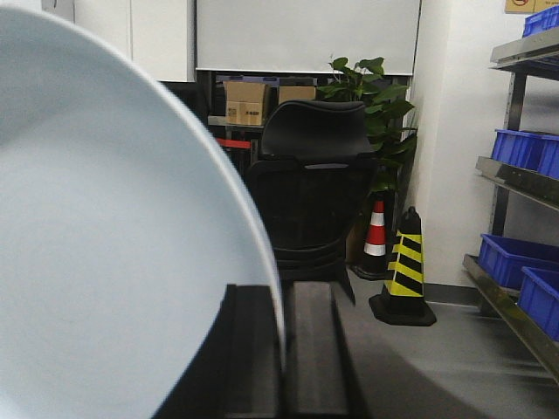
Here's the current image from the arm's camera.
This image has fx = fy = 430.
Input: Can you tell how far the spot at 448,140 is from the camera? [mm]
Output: 2413 mm
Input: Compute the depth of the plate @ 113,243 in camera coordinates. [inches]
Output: 5.5 in
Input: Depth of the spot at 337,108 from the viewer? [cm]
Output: 146.2 cm
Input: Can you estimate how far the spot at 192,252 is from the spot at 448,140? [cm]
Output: 250.1 cm
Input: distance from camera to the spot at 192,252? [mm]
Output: 133 mm
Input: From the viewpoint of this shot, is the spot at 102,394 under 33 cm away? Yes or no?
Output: Yes
